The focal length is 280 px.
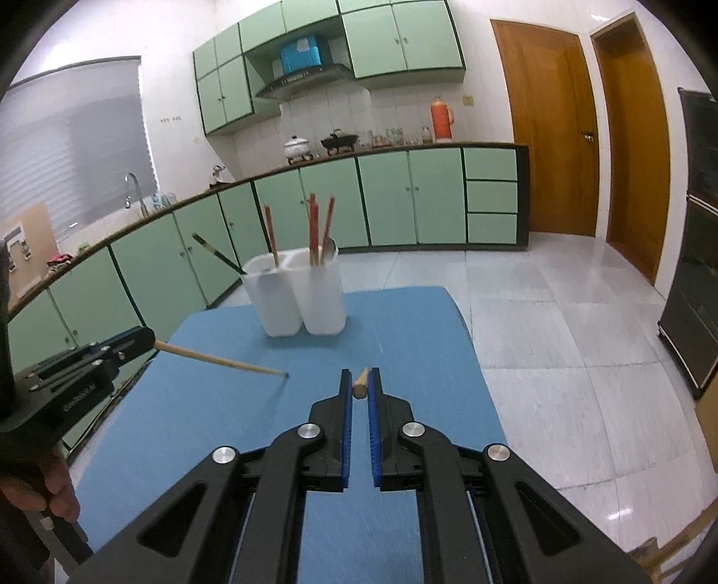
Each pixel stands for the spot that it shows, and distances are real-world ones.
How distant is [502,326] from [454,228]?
3.090ft

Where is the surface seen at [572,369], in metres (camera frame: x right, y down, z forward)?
(0.827, 0.247, 0.808)

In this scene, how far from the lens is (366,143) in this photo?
5.790 feet

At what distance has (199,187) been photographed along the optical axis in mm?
2042

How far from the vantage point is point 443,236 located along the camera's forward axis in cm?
186.8

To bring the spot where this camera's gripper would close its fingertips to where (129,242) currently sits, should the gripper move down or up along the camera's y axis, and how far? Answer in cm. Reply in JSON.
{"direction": "up", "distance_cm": 37.6}

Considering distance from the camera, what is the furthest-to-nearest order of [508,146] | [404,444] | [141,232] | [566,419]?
[508,146], [141,232], [566,419], [404,444]

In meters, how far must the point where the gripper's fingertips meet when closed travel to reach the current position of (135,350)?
0.155

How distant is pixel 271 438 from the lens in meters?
0.273

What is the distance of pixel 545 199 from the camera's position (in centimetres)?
189.0

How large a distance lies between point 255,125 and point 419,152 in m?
1.794

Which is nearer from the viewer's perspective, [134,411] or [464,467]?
[464,467]

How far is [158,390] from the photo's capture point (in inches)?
14.15

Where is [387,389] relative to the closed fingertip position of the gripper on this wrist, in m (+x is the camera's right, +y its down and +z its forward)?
(0.033, 0.063, 0.186)

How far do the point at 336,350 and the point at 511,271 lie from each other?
151.1 centimetres

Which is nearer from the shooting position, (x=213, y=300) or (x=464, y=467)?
(x=464, y=467)

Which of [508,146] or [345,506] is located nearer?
[345,506]

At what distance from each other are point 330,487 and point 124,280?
1.611m

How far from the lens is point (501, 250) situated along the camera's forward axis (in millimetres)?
1782

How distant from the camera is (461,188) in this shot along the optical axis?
163.6 centimetres

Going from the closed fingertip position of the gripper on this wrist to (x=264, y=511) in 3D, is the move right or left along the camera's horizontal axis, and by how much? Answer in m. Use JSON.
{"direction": "left", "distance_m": 0.021}

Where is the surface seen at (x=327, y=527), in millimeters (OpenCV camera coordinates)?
(-27, 192, 181)

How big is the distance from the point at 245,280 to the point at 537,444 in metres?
0.872

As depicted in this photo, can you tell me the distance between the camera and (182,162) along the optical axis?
180.2cm

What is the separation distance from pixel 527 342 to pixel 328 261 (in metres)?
0.998

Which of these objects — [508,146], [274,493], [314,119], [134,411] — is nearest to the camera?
[274,493]

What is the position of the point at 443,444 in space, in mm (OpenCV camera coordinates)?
(24, 39, 68)
